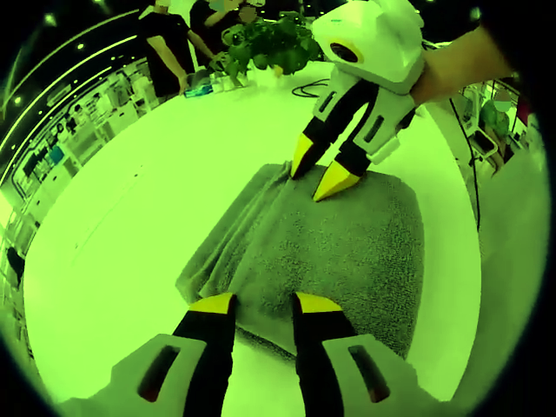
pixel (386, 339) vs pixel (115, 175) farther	pixel (115, 175)
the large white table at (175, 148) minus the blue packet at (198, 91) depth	-11 inches
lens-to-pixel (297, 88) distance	20 inches
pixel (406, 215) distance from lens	5 inches
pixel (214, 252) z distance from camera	6 inches
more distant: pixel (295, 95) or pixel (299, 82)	pixel (299, 82)
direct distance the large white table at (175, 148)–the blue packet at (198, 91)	19 inches
